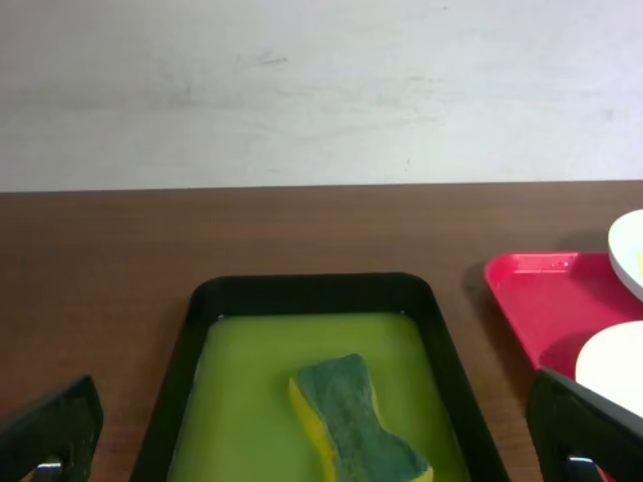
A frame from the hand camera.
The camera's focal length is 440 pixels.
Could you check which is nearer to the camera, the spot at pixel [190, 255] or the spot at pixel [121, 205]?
The spot at pixel [190, 255]
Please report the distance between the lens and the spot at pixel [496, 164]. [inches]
~24.0in
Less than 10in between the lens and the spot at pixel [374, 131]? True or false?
False
